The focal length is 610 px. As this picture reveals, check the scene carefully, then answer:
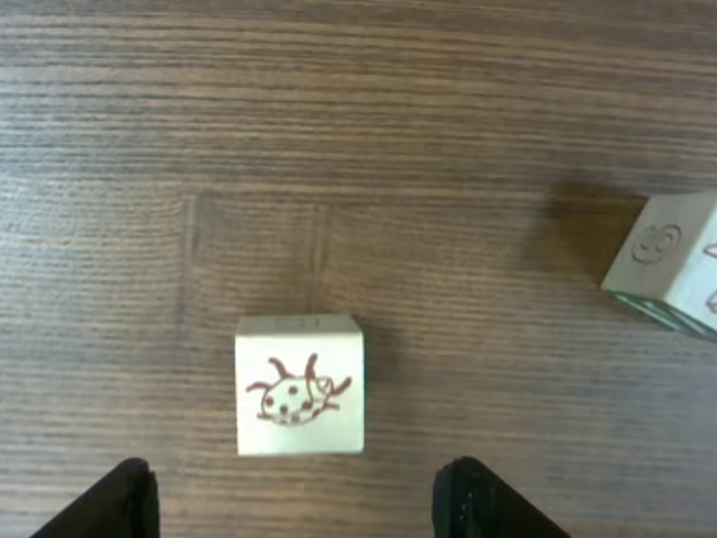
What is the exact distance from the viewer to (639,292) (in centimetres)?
16.2

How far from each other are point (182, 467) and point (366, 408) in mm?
56

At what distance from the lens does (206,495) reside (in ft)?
0.56

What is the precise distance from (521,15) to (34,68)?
0.445 feet

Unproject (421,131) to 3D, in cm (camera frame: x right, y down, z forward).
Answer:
(1.7, -3.8, 17.2)

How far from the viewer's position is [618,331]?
184 millimetres

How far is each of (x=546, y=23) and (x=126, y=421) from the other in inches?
6.44

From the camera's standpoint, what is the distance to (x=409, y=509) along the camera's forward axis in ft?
0.59

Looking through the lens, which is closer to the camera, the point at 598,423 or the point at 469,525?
the point at 469,525

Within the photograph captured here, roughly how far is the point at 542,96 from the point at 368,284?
0.237ft

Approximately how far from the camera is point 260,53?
0.17 m

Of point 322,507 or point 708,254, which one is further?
point 322,507

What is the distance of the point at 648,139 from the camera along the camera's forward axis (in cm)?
18.1

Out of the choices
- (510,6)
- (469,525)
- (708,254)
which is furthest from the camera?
(510,6)

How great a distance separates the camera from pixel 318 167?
6.67 inches

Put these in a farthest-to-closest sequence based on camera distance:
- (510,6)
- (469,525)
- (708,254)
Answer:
(510,6), (708,254), (469,525)

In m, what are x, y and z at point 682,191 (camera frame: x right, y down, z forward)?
(0.093, -0.022, 0.183)

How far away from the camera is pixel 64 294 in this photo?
163 millimetres

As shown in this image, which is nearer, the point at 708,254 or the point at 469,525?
the point at 469,525

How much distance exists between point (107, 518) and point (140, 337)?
102 millimetres

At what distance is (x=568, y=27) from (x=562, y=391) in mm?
104

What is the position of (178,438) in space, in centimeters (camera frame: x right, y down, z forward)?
(-5.2, 4.9, 17.0)

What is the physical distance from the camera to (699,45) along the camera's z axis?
7.13 inches
